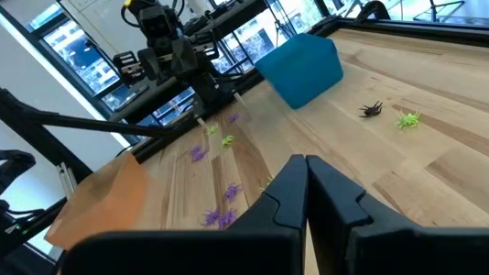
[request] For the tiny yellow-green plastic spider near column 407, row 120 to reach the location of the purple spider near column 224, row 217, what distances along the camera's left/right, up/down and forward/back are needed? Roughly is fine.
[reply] Left by 22 centimeters, down by 13 centimeters, forward by 4 centimeters
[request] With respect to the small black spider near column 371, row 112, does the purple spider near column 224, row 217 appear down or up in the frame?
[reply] Down
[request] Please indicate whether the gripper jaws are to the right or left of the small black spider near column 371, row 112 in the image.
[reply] Left
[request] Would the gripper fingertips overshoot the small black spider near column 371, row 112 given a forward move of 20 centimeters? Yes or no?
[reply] No
